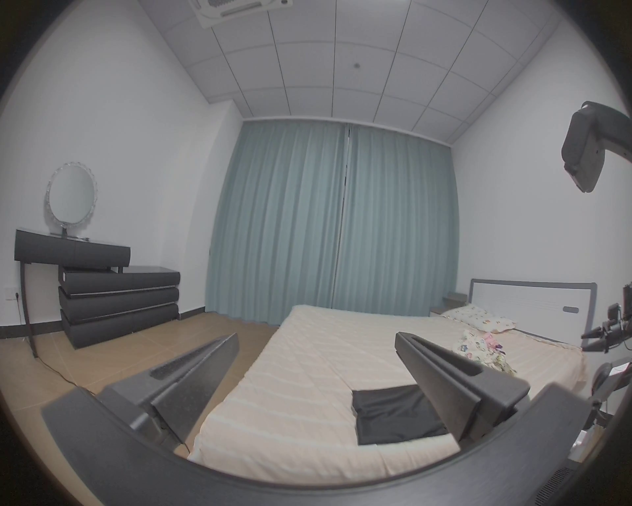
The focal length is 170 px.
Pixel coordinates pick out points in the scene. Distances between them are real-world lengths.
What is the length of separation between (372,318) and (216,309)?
1.923 metres

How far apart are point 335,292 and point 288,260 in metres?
0.668

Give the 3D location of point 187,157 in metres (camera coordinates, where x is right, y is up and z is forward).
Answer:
(-1.626, 1.228, 1.699)

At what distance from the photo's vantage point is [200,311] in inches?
75.11

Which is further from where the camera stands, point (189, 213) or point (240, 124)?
point (240, 124)

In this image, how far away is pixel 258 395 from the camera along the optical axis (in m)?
0.396

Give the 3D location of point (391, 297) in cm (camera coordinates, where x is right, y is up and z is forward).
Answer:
(93.1, -53.6, 191.7)

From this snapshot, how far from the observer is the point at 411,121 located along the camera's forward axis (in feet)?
5.862

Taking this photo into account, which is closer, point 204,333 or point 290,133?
point 204,333

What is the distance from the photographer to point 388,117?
6.056 feet

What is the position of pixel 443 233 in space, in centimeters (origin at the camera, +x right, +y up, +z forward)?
(172.6, 25.8, 193.3)

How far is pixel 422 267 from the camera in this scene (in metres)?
1.923

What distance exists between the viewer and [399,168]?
2021 mm

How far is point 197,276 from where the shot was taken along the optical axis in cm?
184.5

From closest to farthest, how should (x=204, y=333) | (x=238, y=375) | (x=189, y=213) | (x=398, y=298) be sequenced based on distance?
1. (x=238, y=375)
2. (x=204, y=333)
3. (x=189, y=213)
4. (x=398, y=298)

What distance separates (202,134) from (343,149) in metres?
1.894

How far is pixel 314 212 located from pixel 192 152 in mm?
1788

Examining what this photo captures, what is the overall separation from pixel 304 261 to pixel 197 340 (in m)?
1.389

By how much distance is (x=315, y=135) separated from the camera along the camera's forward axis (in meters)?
2.101

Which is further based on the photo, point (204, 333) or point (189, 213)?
point (189, 213)

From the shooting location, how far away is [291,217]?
2.042m

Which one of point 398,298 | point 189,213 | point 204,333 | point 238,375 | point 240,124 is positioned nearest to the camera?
point 238,375

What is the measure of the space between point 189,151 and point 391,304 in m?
3.221
